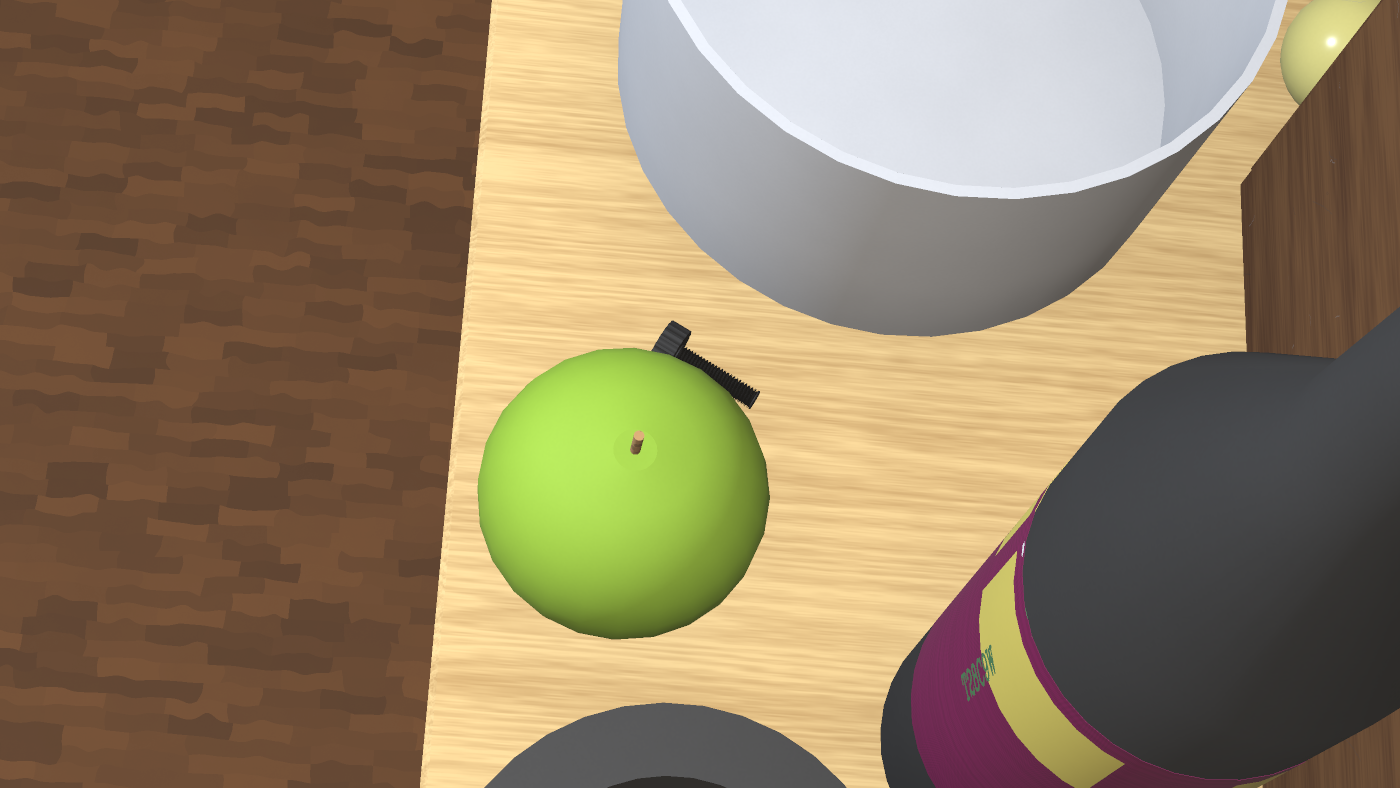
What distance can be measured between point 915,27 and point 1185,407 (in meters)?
0.282

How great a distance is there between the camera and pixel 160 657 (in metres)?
1.241

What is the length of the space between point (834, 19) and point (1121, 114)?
0.291ft

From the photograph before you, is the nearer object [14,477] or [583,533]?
[583,533]

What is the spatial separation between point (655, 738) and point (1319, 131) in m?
0.241

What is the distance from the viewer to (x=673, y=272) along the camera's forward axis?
0.627m

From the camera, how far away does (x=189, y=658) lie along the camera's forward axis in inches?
48.91

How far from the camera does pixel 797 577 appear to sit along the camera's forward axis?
0.599 metres

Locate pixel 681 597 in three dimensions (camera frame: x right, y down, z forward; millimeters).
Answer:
(-4, 49, 543)

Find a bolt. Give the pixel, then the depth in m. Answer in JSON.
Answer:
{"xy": [676, 347], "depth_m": 0.603}

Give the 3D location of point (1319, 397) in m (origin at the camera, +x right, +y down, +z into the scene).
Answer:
(0.099, 0.001, 0.357)

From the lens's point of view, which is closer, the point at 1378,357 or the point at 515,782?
the point at 1378,357

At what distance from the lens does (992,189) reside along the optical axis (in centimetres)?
54.0

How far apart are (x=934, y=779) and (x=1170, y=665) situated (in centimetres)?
15.1

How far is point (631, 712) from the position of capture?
532 millimetres

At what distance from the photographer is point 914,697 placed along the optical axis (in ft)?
1.790

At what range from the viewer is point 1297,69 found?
0.646m

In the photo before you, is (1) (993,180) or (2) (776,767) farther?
(1) (993,180)
